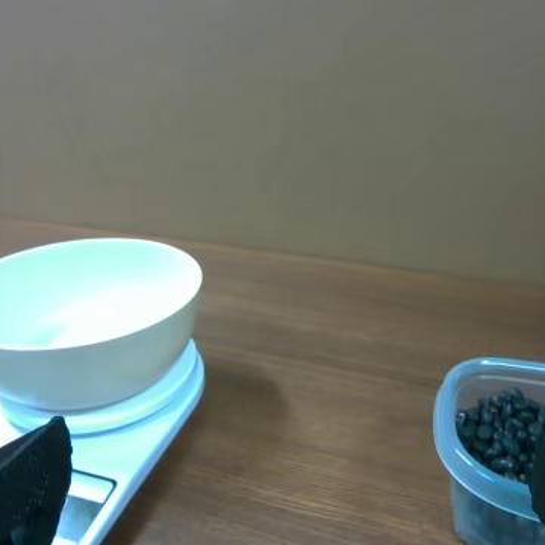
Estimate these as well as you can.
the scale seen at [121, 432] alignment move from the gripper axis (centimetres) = left 12.5, down 15.9
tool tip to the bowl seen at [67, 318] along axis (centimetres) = 27.8
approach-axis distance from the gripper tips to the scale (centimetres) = 17.7
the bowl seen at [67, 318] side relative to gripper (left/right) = left
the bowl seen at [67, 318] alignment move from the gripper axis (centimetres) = left 20.2, down 13.2
